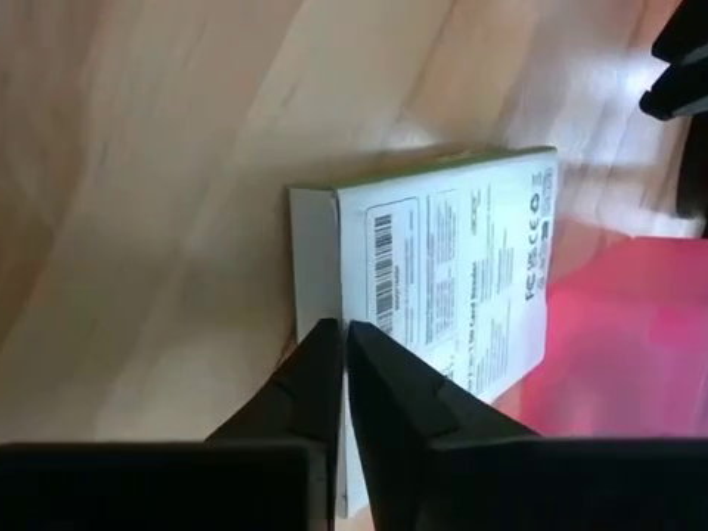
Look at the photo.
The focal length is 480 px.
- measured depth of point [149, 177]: 0.08 m
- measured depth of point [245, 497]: 0.04 m
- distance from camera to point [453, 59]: 0.14 m
